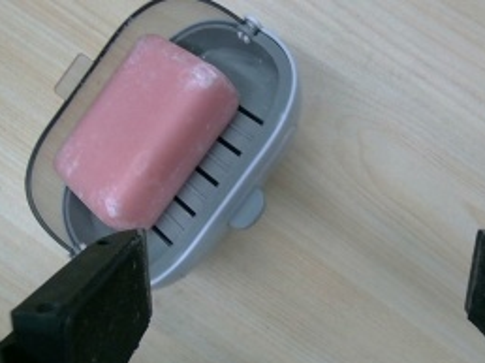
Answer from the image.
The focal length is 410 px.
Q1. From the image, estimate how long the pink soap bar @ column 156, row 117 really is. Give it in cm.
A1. 7.5

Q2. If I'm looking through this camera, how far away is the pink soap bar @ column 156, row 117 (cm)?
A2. 16.3

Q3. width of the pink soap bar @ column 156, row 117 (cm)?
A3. 4.8

